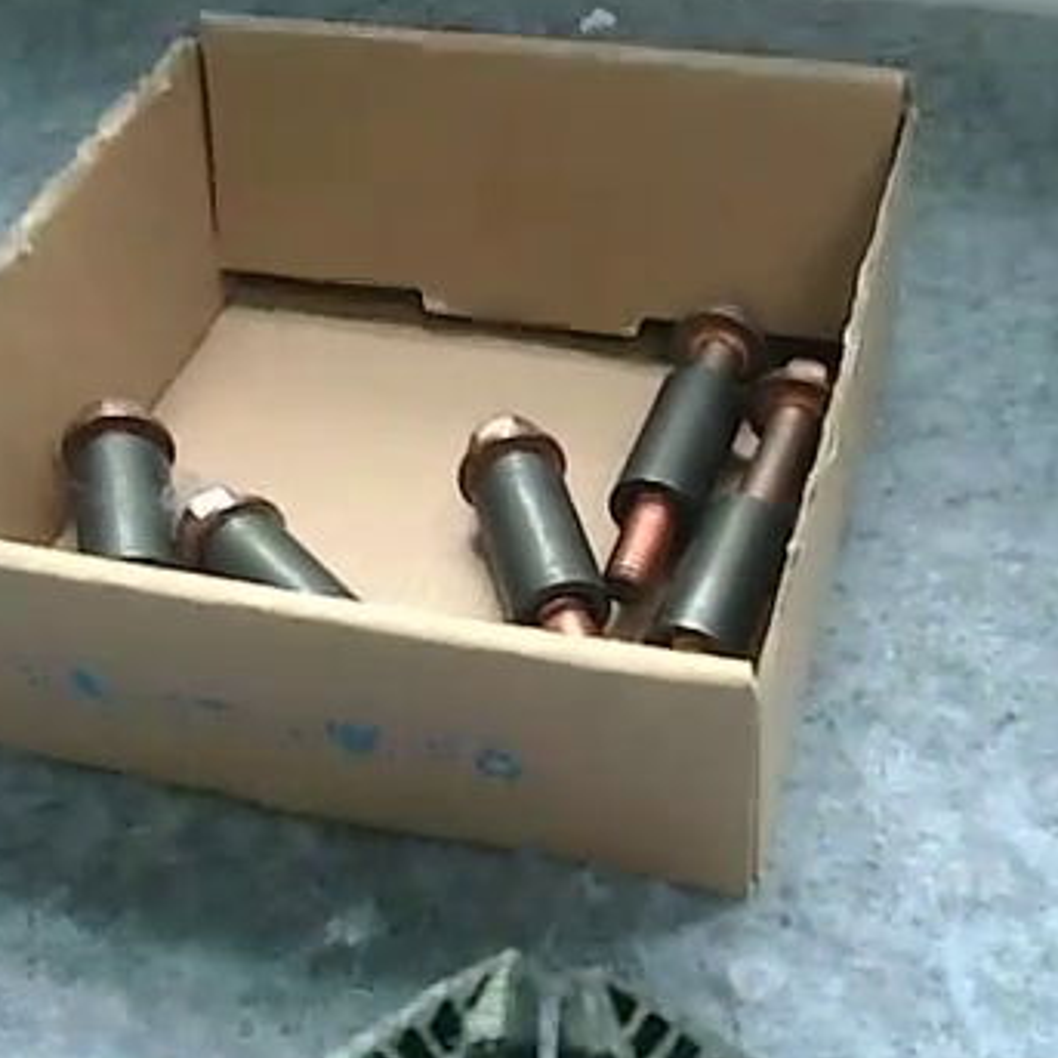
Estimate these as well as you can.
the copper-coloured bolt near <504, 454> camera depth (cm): 25.6
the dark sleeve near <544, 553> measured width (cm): 1.8
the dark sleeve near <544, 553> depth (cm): 24.1
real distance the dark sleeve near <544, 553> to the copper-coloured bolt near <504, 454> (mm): 27
